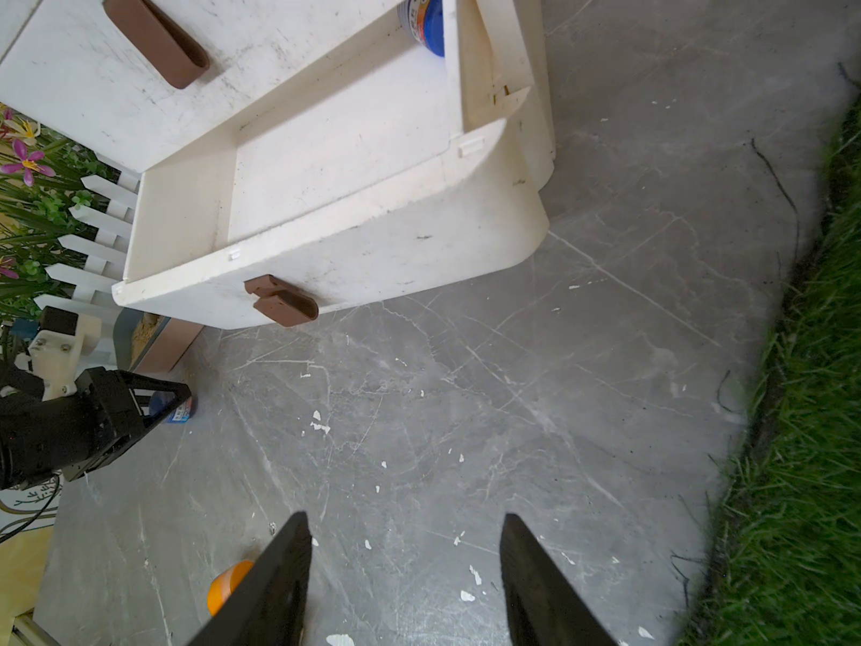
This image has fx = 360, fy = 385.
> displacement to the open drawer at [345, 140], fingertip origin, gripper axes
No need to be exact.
4 cm left, 8 cm up and 22 cm forward, relative to the hand.
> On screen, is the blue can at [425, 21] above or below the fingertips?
The blue can at [425, 21] appears above the fingertips in the photo.
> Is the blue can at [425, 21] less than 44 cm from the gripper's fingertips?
yep
